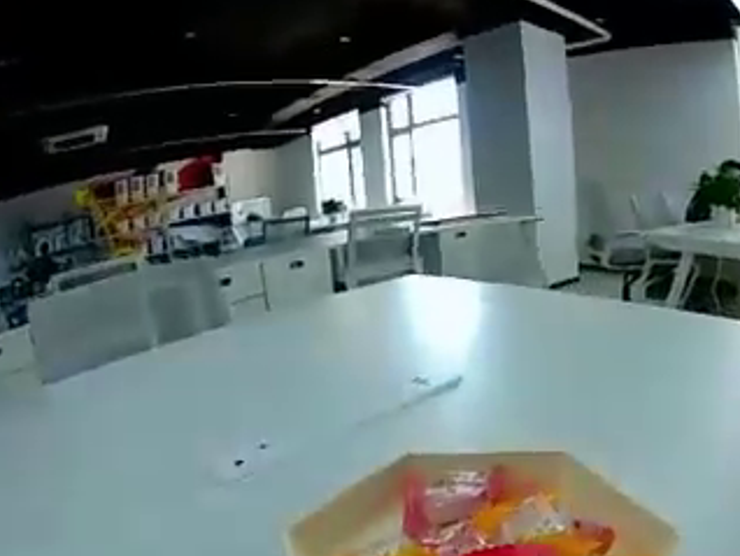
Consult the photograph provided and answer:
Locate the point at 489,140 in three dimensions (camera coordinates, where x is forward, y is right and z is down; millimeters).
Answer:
(4241, 1023, -1264)

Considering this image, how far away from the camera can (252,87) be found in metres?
5.127

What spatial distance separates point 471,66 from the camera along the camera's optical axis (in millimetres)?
4287

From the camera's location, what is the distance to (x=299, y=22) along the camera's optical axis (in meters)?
3.867

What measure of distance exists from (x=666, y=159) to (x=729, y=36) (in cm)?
144.0

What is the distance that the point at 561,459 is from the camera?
29.1 cm

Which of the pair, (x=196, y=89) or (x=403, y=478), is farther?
(x=196, y=89)

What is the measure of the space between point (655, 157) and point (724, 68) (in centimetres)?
116.2

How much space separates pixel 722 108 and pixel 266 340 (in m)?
4.478

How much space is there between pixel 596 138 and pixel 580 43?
1.034 m

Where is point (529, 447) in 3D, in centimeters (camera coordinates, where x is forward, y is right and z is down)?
(37.3, 13.0, 13.9)

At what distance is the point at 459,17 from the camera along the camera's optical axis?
13.111 feet

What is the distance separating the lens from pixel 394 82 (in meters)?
5.570

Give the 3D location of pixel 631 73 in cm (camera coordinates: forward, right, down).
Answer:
(406.3, 240.7, -214.8)

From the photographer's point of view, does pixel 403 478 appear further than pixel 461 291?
No

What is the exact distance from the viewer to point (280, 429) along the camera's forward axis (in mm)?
482

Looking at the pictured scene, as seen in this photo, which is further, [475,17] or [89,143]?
[89,143]

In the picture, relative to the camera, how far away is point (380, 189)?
20.235ft

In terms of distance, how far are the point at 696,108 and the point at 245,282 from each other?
4058mm

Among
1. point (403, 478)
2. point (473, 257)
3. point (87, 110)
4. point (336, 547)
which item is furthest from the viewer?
point (87, 110)

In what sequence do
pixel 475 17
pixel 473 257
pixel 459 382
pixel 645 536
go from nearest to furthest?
1. pixel 645 536
2. pixel 459 382
3. pixel 473 257
4. pixel 475 17

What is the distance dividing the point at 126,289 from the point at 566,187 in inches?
156.96

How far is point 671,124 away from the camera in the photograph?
12.545 ft
